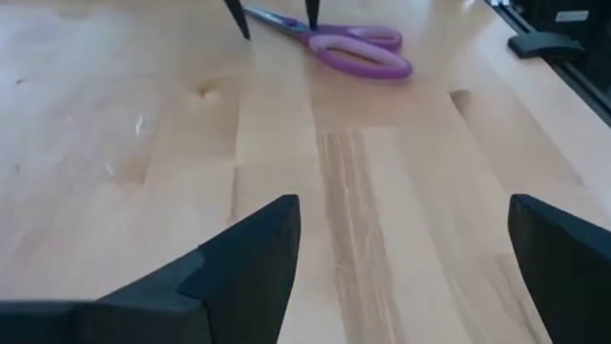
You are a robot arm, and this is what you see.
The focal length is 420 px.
Prompt: How far left/right must the TCP travel to sit in line with the purple-handled scissors at pixel (372, 42) in centimeters?
Response: 0.8 centimeters to the left

Prompt: At what distance from the camera does the purple-handled scissors at pixel (372, 42) appear in centimeters?
Response: 32.8 centimeters

